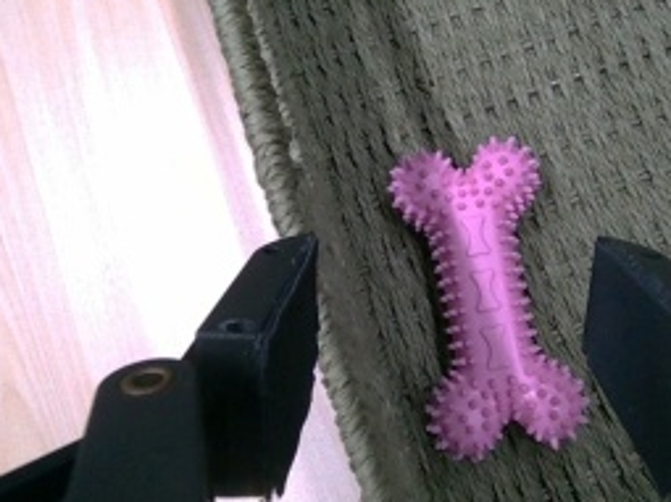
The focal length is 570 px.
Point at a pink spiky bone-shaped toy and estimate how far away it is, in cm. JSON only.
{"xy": [482, 295], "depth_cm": 20.7}
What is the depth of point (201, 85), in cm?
26.7
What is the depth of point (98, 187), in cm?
26.3
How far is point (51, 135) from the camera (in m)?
0.270
